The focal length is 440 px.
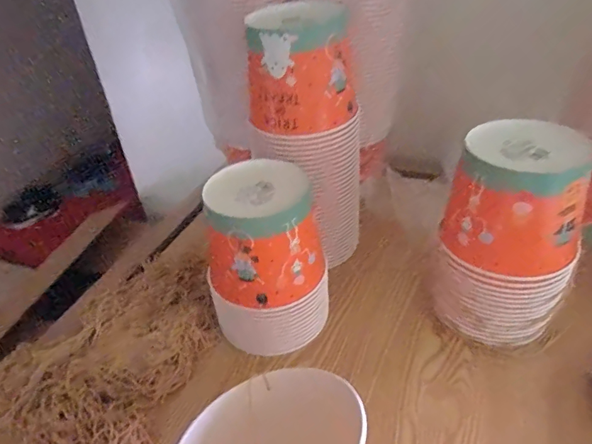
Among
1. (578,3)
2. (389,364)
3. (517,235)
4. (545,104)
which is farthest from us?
(545,104)

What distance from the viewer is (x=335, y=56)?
52.7 centimetres

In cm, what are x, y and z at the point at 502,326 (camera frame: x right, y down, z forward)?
(25.8, 13.1, 55.4)

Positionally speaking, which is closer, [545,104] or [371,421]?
[371,421]

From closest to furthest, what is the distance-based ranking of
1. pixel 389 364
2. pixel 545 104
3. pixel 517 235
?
pixel 517 235, pixel 389 364, pixel 545 104

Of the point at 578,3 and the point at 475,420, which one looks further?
the point at 578,3

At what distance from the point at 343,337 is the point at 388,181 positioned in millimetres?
343

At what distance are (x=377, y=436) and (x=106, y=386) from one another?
0.33 m

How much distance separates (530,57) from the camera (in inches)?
28.69

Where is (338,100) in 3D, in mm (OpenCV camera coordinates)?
(53, -155, 558)

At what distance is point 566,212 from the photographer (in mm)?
467

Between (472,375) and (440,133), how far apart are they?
44.3 centimetres

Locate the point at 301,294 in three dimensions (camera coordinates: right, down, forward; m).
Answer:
(0.007, 0.091, 0.545)

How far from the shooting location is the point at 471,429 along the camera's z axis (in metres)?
0.49

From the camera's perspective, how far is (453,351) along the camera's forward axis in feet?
1.88

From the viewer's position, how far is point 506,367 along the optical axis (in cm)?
54.6

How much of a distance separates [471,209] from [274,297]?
24.9 centimetres

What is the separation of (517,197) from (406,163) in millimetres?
380

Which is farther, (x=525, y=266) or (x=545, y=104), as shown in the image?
(x=545, y=104)

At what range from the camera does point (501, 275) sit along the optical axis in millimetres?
523

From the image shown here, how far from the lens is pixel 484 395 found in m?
0.53

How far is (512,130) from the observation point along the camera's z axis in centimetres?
51.7

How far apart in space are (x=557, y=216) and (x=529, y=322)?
5.99 inches
